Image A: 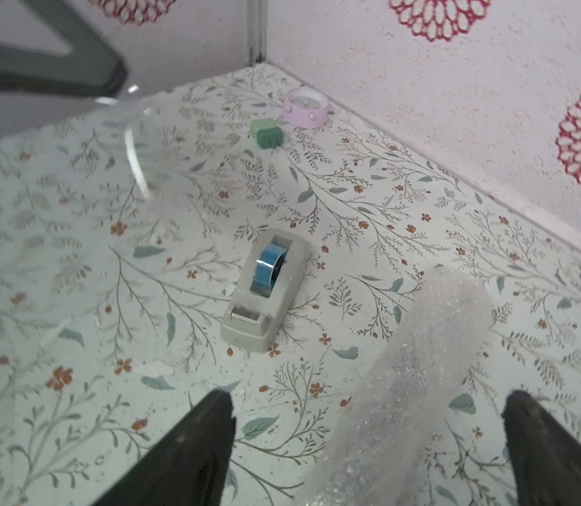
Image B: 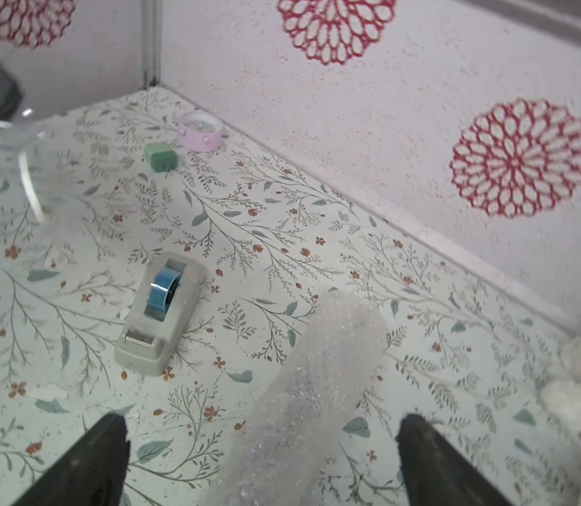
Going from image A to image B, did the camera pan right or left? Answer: right
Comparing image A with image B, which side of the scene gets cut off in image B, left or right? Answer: left
